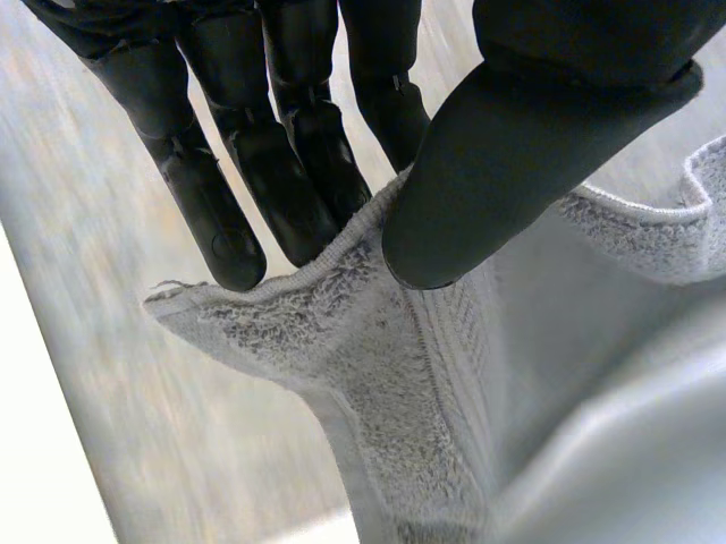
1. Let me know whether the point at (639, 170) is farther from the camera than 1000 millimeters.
No
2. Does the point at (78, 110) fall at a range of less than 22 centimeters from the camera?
No
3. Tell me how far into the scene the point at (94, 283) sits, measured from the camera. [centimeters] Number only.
51.8
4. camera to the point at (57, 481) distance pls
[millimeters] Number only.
456
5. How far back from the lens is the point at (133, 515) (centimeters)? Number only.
51.5
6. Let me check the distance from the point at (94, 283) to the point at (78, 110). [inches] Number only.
8.1
